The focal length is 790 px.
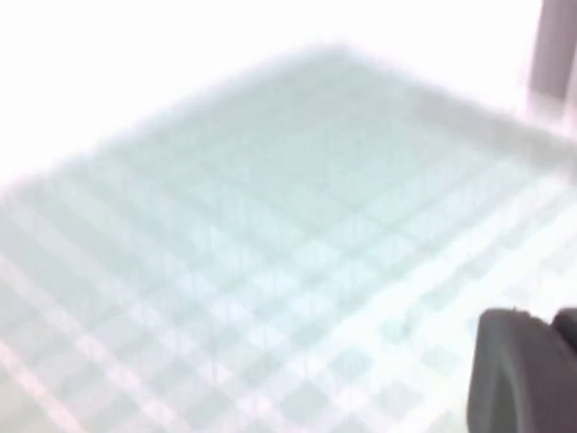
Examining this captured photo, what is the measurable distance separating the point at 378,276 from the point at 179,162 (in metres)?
0.25

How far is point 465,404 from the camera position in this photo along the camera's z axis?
0.50m

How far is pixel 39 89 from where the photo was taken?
75.2cm

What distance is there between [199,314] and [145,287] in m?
0.06

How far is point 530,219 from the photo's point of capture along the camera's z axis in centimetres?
64.9

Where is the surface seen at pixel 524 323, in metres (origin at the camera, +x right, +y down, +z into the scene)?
(0.031, 0.014, 0.108)

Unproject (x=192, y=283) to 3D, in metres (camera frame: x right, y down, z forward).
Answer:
(-0.074, 0.052, 0.612)

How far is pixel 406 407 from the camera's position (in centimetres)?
49.7

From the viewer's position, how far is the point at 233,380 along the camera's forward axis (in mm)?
528

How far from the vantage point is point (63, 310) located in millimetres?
597

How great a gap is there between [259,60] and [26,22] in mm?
294

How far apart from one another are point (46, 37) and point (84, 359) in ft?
1.11

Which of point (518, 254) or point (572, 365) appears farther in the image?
point (518, 254)

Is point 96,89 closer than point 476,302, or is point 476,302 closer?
point 476,302

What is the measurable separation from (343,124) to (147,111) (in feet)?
0.70

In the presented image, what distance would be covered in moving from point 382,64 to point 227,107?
189 millimetres

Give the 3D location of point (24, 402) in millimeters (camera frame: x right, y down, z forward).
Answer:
(-178, 126, 528)

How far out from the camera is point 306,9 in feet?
3.24

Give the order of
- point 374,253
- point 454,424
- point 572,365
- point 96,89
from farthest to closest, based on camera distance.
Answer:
point 96,89, point 374,253, point 454,424, point 572,365

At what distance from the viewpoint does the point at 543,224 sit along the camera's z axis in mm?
641

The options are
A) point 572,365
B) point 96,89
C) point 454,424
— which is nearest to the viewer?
point 572,365

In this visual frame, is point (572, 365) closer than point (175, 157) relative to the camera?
Yes

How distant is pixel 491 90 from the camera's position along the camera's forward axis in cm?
82.6
